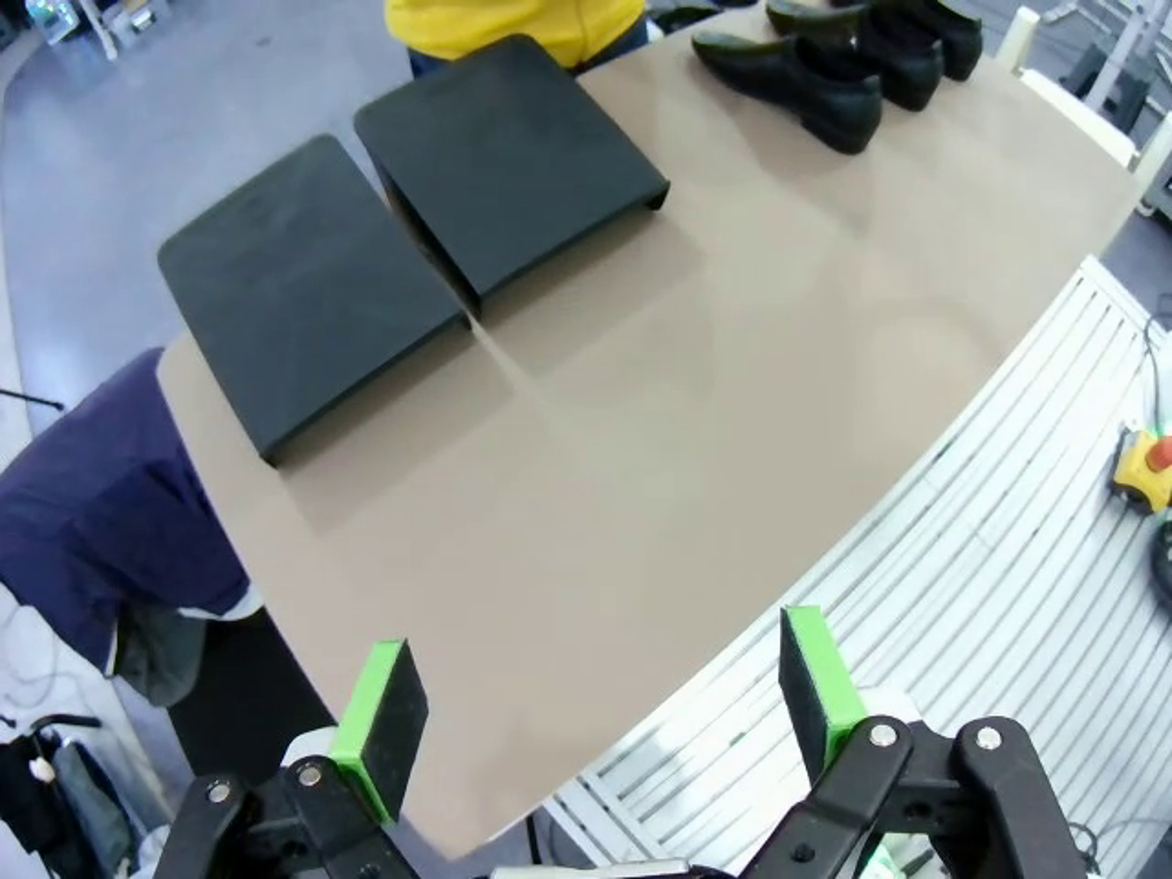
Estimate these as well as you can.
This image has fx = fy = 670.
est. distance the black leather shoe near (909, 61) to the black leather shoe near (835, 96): 7 inches
